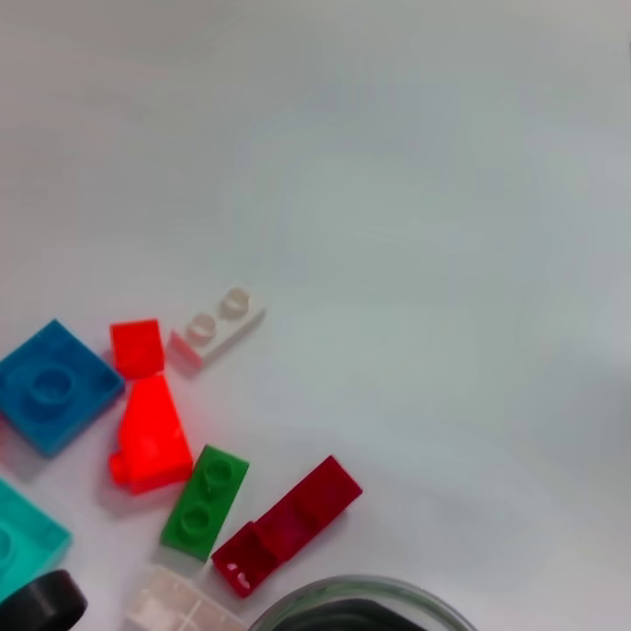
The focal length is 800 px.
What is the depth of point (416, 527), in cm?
25.9
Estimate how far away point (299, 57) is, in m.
0.355
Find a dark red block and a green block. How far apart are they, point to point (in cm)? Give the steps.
Dark red block: at (287, 525), depth ≈ 24.3 cm
Green block: at (203, 497), depth ≈ 24.2 cm
Gap across the image ≈ 2.7 cm
Depth gap = 24.3 − 24.2 = 0.1 cm
Distance = √(gap across the image² + depth gap²) = √(2.7² + 0.1²) = 2.7 cm
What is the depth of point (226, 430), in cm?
26.3
